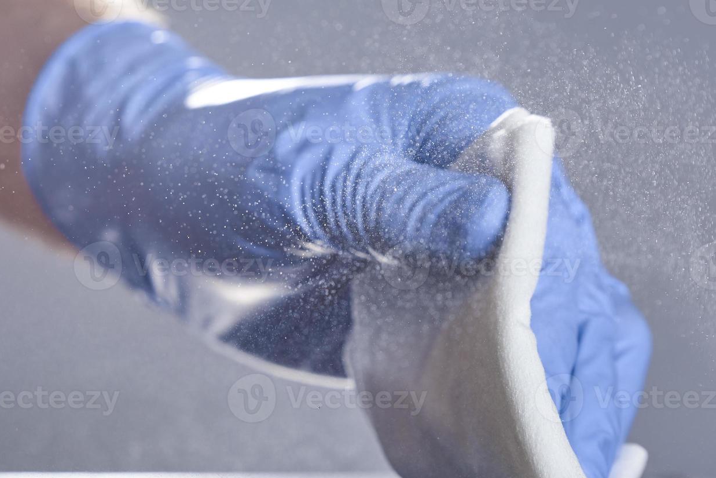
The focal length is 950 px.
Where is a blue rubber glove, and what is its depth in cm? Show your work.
Location: (304, 205)
Edges: (28, 107), (643, 328)
Size in the image = √((643 − 28)² + (328 − 107)²) = 654 px
Actual size ≈ 18.8 cm
Distance from the camera = focal length × actual size ÷ size in the image = 950 × 18.8 ÷ 654 = 27.3 cm
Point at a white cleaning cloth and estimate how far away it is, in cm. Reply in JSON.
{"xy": [481, 364], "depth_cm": 23.5}
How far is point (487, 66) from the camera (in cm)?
26.9
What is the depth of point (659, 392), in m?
0.329
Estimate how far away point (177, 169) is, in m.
0.276
